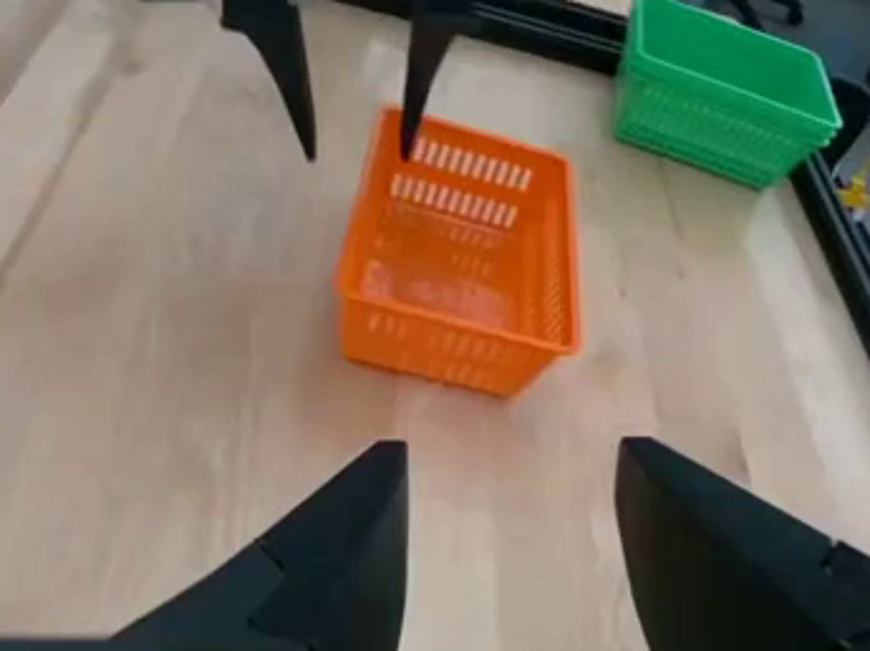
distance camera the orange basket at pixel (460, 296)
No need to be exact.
Approximately 44cm.
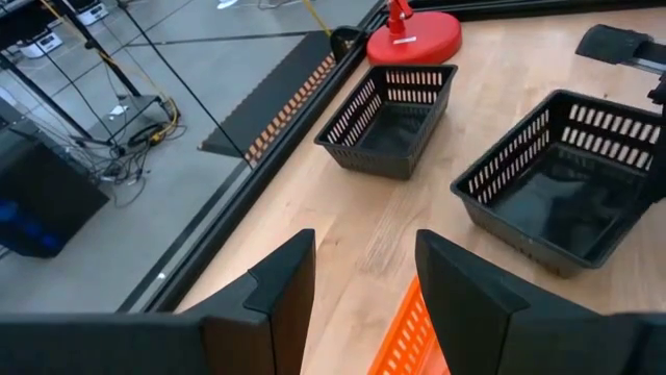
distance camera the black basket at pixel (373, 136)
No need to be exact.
Approximately 43cm.
